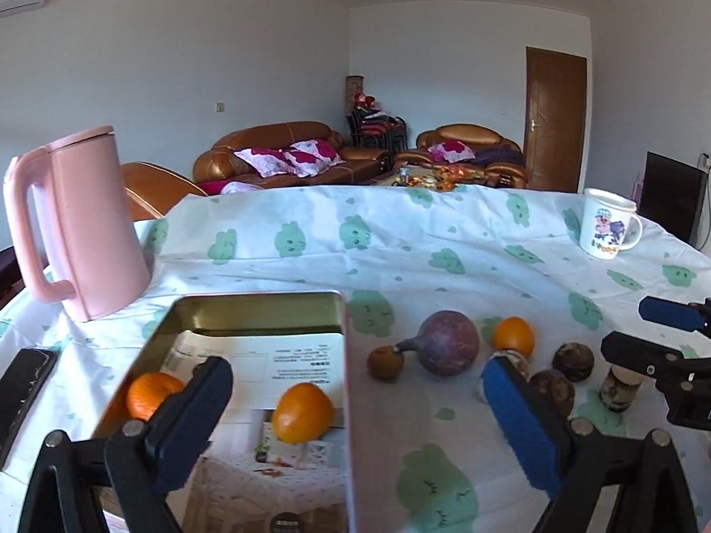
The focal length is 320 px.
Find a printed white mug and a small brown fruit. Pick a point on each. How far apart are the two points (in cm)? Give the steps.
Printed white mug: pixel (608, 231), depth ≈ 38.6 cm
Small brown fruit: pixel (385, 362), depth ≈ 22.4 cm
Difference across the image ≈ 39.2 cm
Depth difference = 38.6 - 22.4 = 16.2 cm
Total distance = √(difference across the image² + depth difference²) = √(39.2² + 16.2²) = 42.4 cm
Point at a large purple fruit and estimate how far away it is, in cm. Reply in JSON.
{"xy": [445, 341], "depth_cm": 20.9}
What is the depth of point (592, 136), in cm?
315.6
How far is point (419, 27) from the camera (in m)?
3.504
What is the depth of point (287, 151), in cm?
274.1
